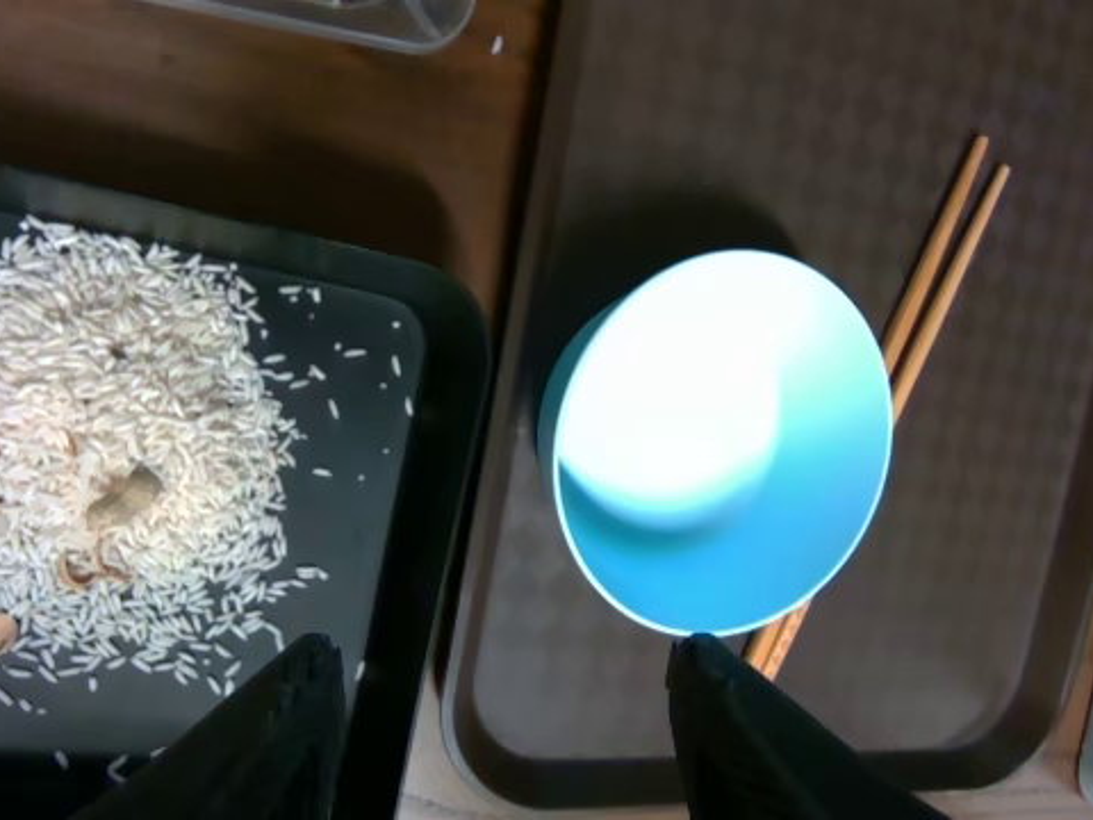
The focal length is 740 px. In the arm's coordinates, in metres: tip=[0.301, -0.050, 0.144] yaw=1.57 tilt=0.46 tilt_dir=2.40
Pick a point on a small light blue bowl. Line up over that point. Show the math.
Small light blue bowl: pixel (716, 397)
Going straight down, the gripper lands at: (349, 461)
Error right in the image ≈ 0.129 m
Error up in the image ≈ 0.018 m
Image right, in the arm's axes = (cos(yaw), sin(yaw)) = (cos(1.57), sin(1.57)) = (0.001, 1.000)
Image up, in the arm's axes = (-sin(yaw), cos(yaw)) = (-1.000, 0.001)
Move = error right · image right + error up · image up = 0.129 · (0.001, 1.000) + 0.018 · (-1.000, 0.001) = (-0.018, 0.129) m
Goal = tip + move = (0.301, -0.050) + (-0.018, 0.129) = (0.283, 0.079) m
Distance to move = √((-0.018)² + 0.129²) = 0.130 m
Already lined up (within 0.02 m)? 0.130 ≥ 0.02, so no
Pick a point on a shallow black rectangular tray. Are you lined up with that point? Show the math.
Shallow black rectangular tray: pixel (372, 525)
Going straight down, the gripper lands at: (349, 461)
Error right in the image ≈ 0.007 m
Error up in the image ≈ -0.022 m
Image right, in the arm's axes = (cos(yaw), sin(yaw)) = (cos(1.57), sin(1.57)) = (0.001, 1.000)
Image up, in the arm's axes = (-sin(yaw), cos(yaw)) = (-1.000, 0.001)
Move = error right · image right + error up · image up = 0.007 · (0.001, 1.000) + (-0.022) · (-1.000, 0.001) = (0.022, 0.007) m
Goal = tip + move = (0.301, -0.050) + (0.022, 0.007) = (0.323, -0.043) m
Distance to move = √(0.022² + 0.007²) = 0.023 m
Lined up (within 0.02 m)? 0.023 ≥ 0.02, so no
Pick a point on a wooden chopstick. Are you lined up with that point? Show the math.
Wooden chopstick: pixel (909, 349)
Going straight down, the gripper lands at: (349, 461)
Error right in the image ≈ 0.223 m
Error up in the image ≈ 0.034 m
Image right, in the arm's axes = (cos(yaw), sin(yaw)) = (cos(1.57), sin(1.57)) = (0.001, 1.000)
Image up, in the arm's axes = (-sin(yaw), cos(yaw)) = (-1.000, 0.001)
Move = error right · image right + error up · image up = 0.223 · (0.001, 1.000) + 0.034 · (-1.000, 0.001) = (-0.034, 0.223) m
Goal = tip + move = (0.301, -0.050) + (-0.034, 0.223) = (0.267, 0.173) m
Distance to move = √((-0.034)² + 0.223²) = 0.226 m
Lined up (within 0.02 m)? 0.226 ≥ 0.02, so no
